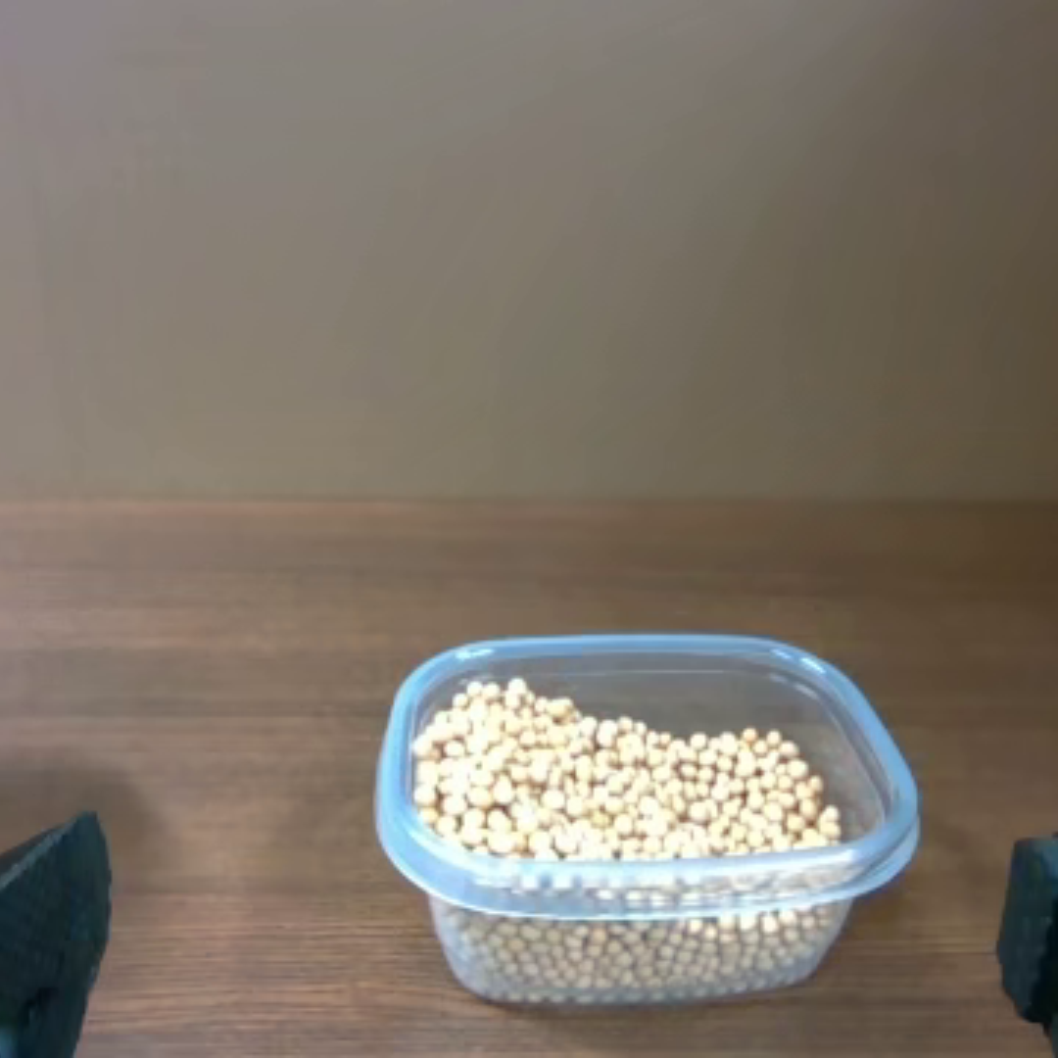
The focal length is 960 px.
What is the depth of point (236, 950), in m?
0.308
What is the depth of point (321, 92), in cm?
52.2
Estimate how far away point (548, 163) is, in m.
0.550
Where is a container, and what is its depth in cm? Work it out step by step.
Location: (571, 930)
Endpoints: (377, 819), (918, 819)
Span in the image = 918 - 377 = 541 px
Physical span: about 15.5 cm
Distance from the camera = focal length * physical span / span in the image = 960 * 15.5 / 541 = 27.5 cm
